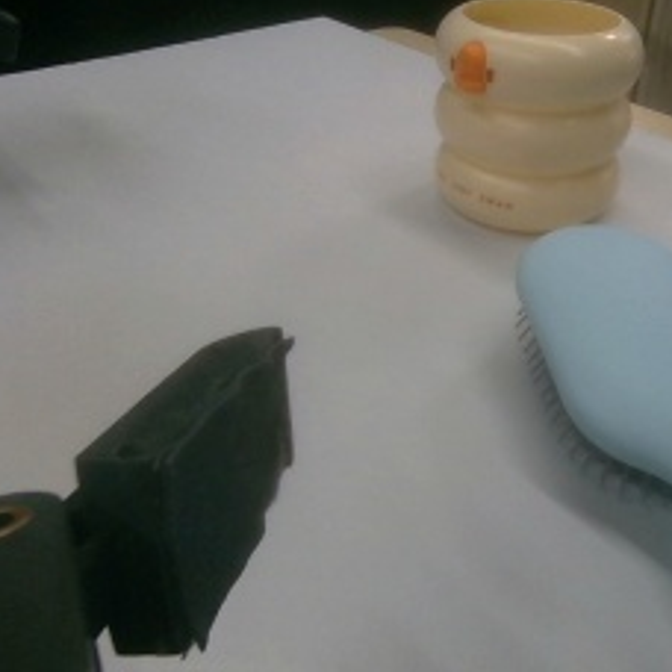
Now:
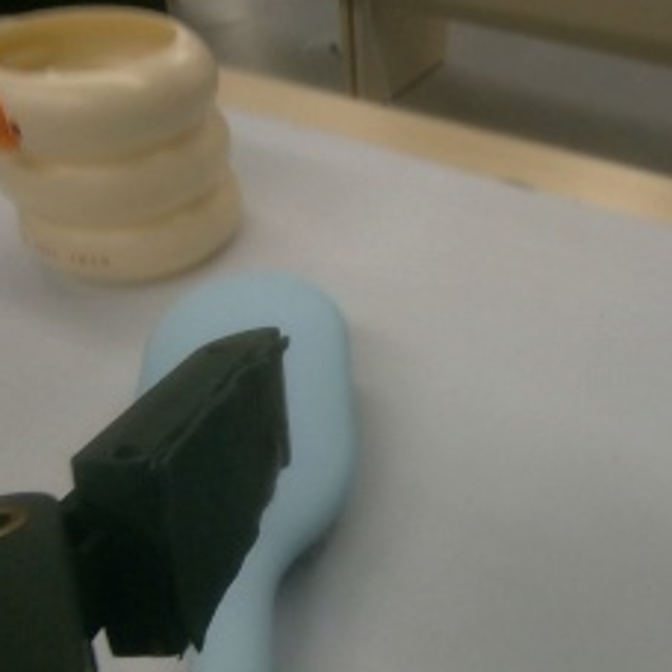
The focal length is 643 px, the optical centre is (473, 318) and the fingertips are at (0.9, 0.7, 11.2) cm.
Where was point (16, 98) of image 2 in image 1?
[493, 49]
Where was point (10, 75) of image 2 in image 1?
[493, 30]
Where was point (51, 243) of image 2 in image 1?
[465, 182]
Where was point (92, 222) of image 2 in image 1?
[506, 169]
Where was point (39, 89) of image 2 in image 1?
[510, 45]
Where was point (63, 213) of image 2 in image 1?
[484, 156]
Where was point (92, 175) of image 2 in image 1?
[526, 126]
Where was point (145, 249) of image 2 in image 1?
[539, 203]
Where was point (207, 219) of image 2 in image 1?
[591, 190]
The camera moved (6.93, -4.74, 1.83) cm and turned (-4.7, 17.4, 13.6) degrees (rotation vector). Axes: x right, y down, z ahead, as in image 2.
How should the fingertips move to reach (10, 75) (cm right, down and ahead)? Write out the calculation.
Same point in image 1: (493, 30)
Lens distortion: small
With the camera's turn undone = (493, 30) rotated by (4.7, -17.4, -13.6) degrees = (208, -26)
Shift in x = 208 - 10 = 198 px
Pixels from centre = 208 - 473 = -265 px
Depth = (focal length * move right - pixels from centre * move ahead) / shift = (643 * 6.93 - (-265) * 1.83) / 198 = (4455.99 - (-484.95)) / 198 = 4940.94 / 198 = 25.0 cm
Right of the camera: about -18.2 cm
Down from the camera: about -9.5 cm
From the fingertips = (right, down, depth) - fingertips = (-18.2, -9.5, 25.0) - (0.9, 0.7, 11.2) = (-19.1, -10.2, 13.8) cm
Is that point where the fingertips would close? no
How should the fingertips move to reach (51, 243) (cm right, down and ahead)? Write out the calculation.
Same point in image 1: (465, 182)
Lens distortion: small
With the camera's turn undone = (465, 182) rotated by (4.7, -17.4, -13.6) degrees = (220, 146)
Shift in x = 220 - 51 = 169 px
Pixels from centre = 220 - 473 = -253 px
Depth = (focal length * move right - pixels from centre * move ahead) / shift = (643 * 6.93 - (-253) * 1.83) / 169 = (4455.99 - (-462.99)) / 169 = 4918.98 / 169 = 29.1 cm
Right of the camera: about -19.3 cm
Down from the camera: about -3.4 cm
From the fingertips = (right, down, depth) - fingertips = (-19.3, -3.4, 29.1) - (0.9, 0.7, 11.2) = (-20.2, -4.1, 17.9) cm
Is that point where the fingertips would close? no
